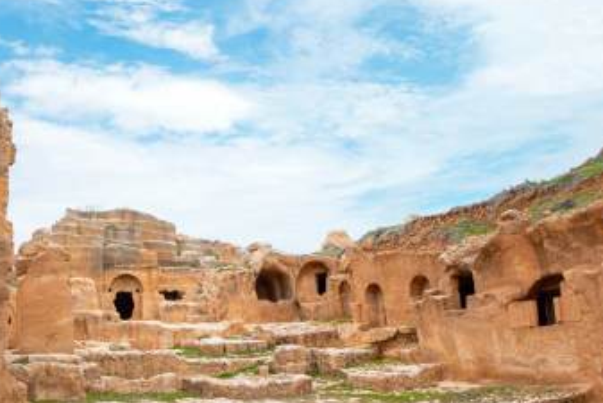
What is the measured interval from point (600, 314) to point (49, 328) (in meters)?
9.48

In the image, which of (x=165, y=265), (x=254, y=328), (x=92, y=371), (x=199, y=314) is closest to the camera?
(x=92, y=371)

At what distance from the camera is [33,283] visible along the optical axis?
12056mm

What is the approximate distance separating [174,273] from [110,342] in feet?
49.0

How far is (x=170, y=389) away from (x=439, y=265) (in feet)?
28.7

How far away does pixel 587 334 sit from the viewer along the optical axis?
11175 millimetres

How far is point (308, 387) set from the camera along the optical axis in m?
11.9

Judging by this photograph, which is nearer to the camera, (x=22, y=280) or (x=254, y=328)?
(x=22, y=280)

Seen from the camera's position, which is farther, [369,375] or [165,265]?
[165,265]

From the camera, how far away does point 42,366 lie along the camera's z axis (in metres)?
9.50

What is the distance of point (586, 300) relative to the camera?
11.2 meters

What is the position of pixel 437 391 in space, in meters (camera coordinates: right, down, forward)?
(2.32, 3.31, 11.79)

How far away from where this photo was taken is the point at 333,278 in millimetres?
26150

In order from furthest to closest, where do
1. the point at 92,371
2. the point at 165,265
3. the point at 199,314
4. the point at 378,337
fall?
the point at 165,265, the point at 199,314, the point at 378,337, the point at 92,371

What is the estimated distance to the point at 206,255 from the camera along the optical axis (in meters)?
41.8

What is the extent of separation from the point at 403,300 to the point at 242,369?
18.9 ft

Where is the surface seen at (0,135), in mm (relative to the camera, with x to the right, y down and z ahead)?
(-3738, -831, 7805)

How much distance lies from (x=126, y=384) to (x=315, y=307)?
659 inches

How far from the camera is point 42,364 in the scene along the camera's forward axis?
951 cm

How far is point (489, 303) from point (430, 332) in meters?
1.70

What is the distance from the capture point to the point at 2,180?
7690mm

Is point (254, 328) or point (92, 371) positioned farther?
point (254, 328)

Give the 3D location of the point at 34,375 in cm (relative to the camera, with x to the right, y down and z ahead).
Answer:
(-403, 264, 943)
